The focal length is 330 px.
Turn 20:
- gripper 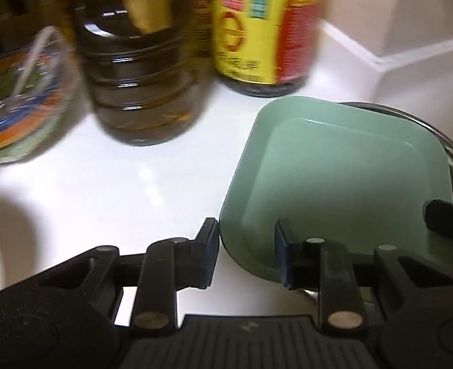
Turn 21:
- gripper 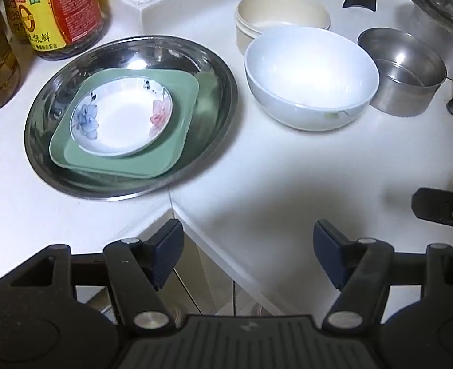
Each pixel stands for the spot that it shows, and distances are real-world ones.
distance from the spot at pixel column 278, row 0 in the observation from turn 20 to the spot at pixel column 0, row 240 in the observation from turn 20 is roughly 0.325 m
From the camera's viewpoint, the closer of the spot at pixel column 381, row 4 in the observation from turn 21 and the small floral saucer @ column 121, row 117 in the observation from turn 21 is the small floral saucer @ column 121, row 117 in the observation from turn 21.
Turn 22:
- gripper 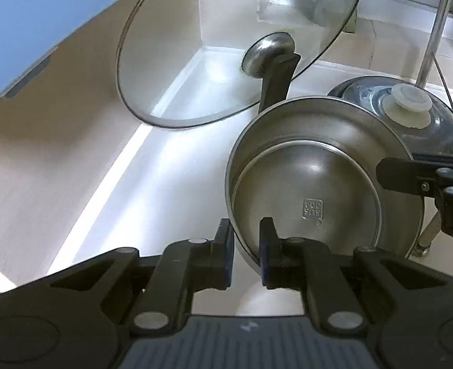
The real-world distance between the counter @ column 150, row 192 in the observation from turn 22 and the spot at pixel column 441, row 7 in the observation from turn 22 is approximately 0.470 m.
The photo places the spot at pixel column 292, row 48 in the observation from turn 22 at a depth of 0.334 m.
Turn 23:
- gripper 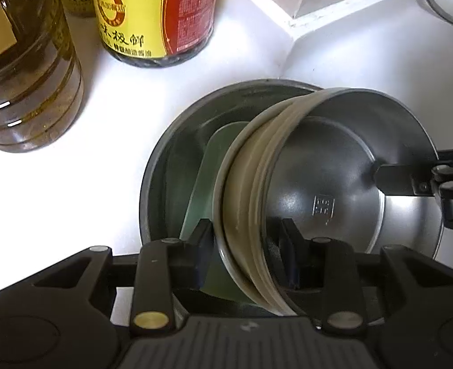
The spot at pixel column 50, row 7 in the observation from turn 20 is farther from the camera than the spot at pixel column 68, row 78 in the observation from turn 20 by 0.057 m.
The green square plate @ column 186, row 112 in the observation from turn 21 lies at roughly 0.320 m from the camera.
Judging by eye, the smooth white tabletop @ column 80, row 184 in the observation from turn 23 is 0.251 m from the camera.
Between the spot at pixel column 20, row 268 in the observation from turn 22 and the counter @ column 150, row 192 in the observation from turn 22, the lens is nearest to the spot at pixel column 20, row 268 in the observation from turn 22.
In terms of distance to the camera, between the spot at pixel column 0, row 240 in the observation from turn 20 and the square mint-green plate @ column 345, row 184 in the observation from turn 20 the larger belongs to the spot at pixel column 0, row 240 in the observation from turn 20.
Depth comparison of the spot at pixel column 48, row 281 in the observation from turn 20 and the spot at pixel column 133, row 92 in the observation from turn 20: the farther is the spot at pixel column 133, row 92 in the observation from turn 20.
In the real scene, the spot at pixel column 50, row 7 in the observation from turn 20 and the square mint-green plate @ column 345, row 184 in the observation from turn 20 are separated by 0.418 m, point to point.
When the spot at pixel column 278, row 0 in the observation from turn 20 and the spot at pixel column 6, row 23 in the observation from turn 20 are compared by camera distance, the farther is the spot at pixel column 6, row 23 in the observation from turn 20.
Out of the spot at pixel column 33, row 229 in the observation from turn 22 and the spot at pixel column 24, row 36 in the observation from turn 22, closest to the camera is the spot at pixel column 24, row 36 in the observation from turn 22.
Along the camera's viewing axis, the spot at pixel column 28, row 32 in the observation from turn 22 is 0.121 m out.
